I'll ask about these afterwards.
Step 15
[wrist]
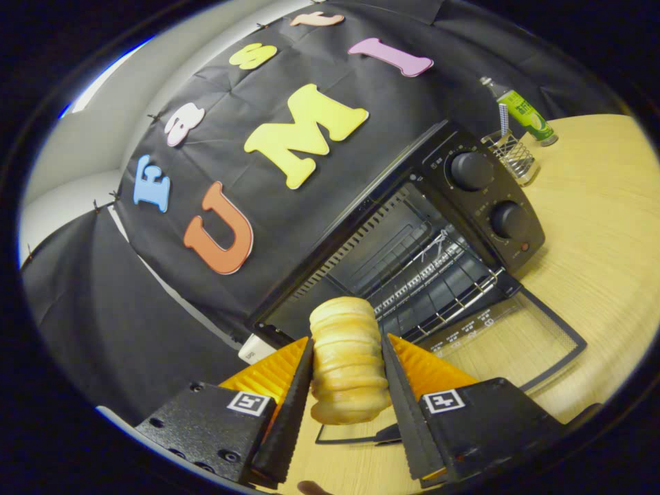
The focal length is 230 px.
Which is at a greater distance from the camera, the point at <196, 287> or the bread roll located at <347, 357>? point at <196, 287>
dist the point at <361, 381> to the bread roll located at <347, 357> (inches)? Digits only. 0.7
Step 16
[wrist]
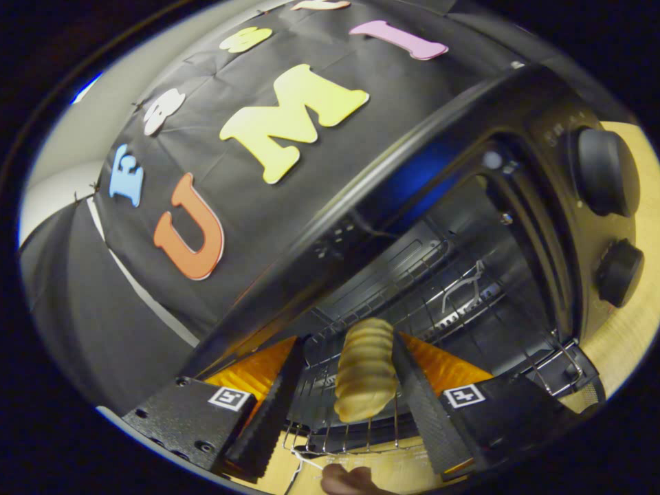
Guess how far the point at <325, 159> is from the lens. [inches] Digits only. 16.8
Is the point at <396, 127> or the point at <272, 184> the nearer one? point at <396, 127>
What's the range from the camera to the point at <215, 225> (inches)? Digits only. 20.6
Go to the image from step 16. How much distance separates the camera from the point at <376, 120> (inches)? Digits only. 15.0
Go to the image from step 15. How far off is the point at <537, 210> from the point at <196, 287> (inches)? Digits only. 38.7
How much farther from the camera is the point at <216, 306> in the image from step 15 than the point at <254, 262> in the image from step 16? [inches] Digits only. 9.1
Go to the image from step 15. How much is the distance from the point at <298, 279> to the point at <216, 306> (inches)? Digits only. 29.2
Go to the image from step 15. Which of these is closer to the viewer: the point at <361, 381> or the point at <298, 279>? point at <361, 381>
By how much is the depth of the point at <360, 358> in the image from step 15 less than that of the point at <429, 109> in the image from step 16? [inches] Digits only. 9.3
